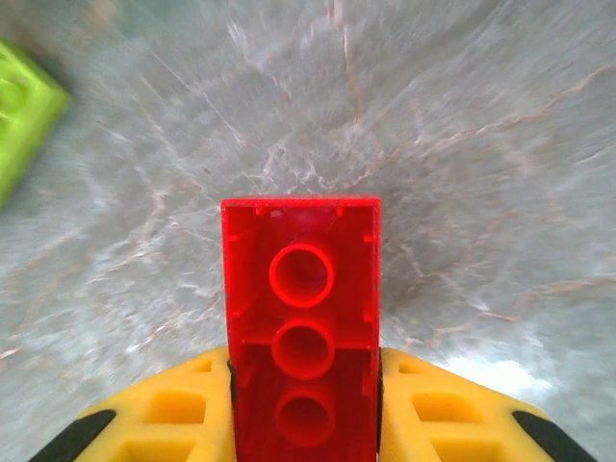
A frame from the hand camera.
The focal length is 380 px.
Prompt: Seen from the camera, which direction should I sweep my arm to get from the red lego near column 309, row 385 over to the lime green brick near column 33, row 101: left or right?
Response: left

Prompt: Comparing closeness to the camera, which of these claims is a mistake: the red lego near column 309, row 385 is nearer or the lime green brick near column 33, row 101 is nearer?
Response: the lime green brick is nearer

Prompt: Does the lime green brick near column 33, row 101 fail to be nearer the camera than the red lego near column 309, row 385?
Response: yes

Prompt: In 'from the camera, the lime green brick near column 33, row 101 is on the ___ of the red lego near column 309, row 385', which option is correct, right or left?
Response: left

